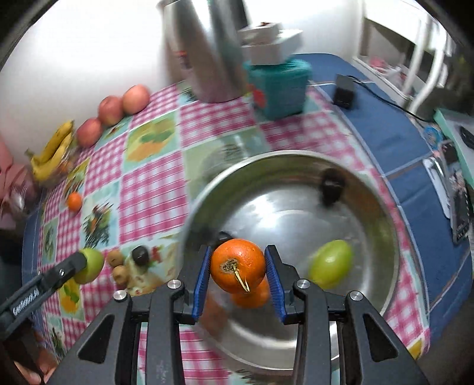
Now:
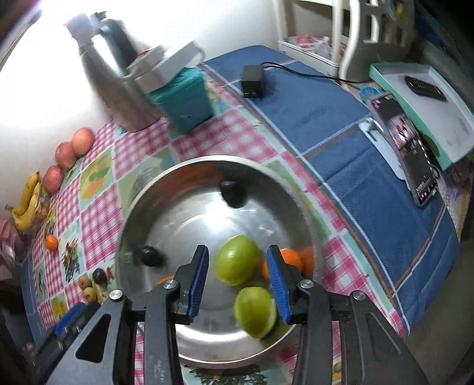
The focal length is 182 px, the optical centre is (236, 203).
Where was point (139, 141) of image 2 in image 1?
[216, 113]
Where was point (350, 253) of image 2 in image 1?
[409, 271]
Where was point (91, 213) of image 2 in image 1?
[139, 179]
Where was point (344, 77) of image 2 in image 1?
[414, 112]
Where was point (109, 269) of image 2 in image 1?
[155, 249]
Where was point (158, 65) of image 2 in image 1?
[278, 42]
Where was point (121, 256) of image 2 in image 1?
[191, 236]
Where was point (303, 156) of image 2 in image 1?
[386, 176]
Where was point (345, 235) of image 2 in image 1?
[407, 255]
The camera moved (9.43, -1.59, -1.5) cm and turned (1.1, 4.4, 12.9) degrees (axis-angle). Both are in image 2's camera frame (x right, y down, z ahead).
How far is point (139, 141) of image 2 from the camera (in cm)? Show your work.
In image 1: (216, 113)
Lens distortion: too large to triangulate
Estimated depth ≈ 29.7 cm
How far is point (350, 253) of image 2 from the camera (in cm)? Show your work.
In image 1: (409, 271)
Lens distortion: too large to triangulate
Estimated depth ≈ 16.7 cm
